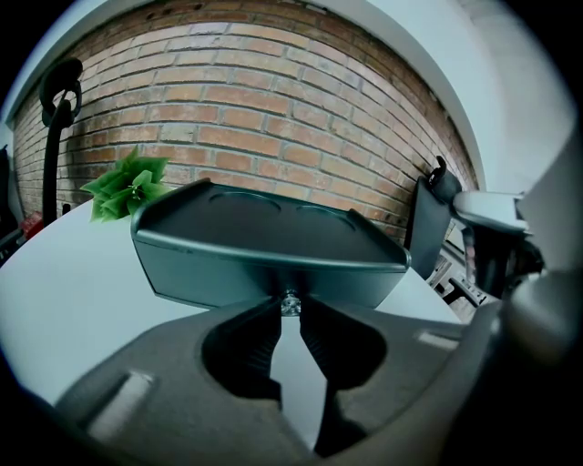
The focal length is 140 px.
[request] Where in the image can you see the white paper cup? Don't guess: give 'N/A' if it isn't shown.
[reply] N/A
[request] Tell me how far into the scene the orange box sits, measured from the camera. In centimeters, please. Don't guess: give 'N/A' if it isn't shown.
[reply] N/A
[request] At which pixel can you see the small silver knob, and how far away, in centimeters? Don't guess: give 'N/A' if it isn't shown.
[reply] <290, 303>, 10.1 centimetres
